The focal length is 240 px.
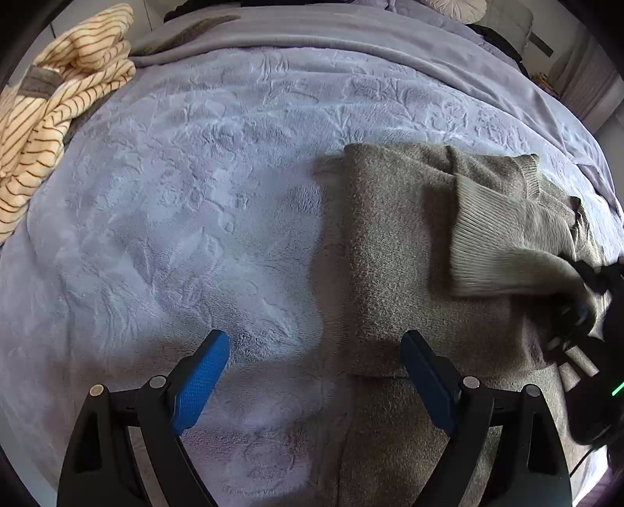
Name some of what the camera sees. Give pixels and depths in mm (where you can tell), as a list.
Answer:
- grey-brown knitted sweater [394,250]: 139 mm
- cream striped garment [59,109]
- lilac bedspread [187,218]: 144 mm

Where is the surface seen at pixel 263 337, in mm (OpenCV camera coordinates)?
(-26, 39, 122)

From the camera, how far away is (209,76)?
0.681 feet

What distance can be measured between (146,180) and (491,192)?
0.270m

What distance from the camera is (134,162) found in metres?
0.159

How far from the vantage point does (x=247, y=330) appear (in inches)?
4.84

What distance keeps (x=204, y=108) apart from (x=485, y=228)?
0.870 feet

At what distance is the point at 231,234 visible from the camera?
143mm

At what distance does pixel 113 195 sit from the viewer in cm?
14.6

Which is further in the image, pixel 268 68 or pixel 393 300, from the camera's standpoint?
pixel 268 68

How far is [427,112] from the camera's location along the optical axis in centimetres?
18.5

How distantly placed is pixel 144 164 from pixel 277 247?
14.9 cm

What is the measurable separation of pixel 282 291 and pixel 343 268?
0.037 metres

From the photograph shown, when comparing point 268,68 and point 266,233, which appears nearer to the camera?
point 266,233

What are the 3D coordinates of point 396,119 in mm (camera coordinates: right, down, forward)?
(76, -133, 182)

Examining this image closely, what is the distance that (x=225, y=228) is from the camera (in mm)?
144

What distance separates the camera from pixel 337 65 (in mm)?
218
